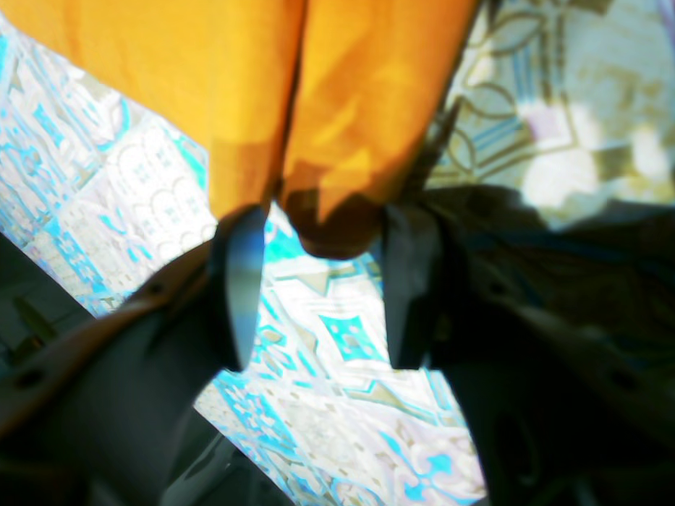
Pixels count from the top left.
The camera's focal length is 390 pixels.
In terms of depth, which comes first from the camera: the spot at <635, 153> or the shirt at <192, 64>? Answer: The spot at <635, 153> is closer to the camera.
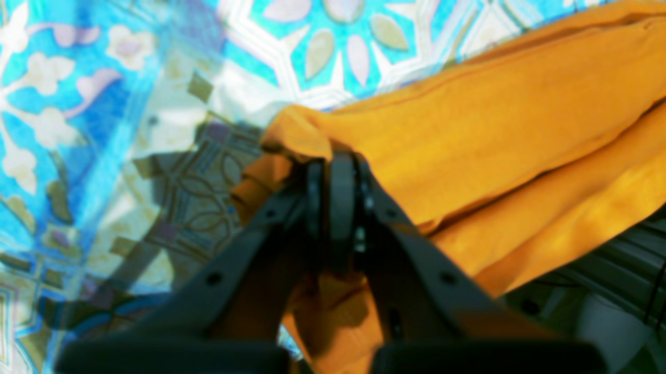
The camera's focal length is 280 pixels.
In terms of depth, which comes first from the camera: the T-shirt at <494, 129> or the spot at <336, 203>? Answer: The spot at <336, 203> is closer to the camera.
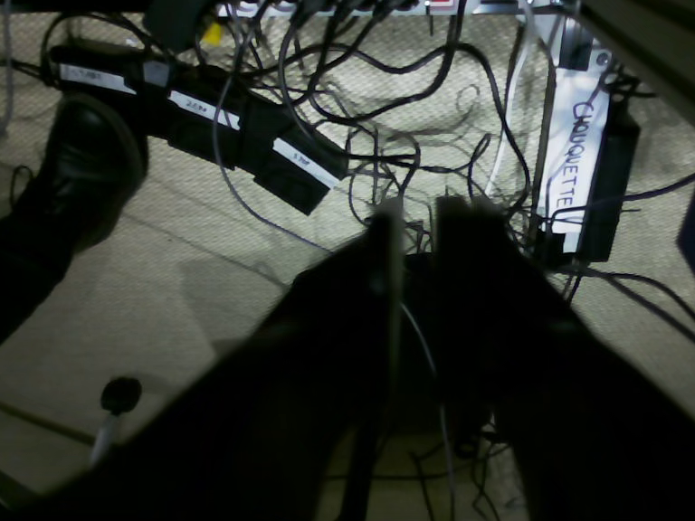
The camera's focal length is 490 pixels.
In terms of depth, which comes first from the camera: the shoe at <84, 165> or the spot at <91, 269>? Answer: The shoe at <84, 165> is closer to the camera.
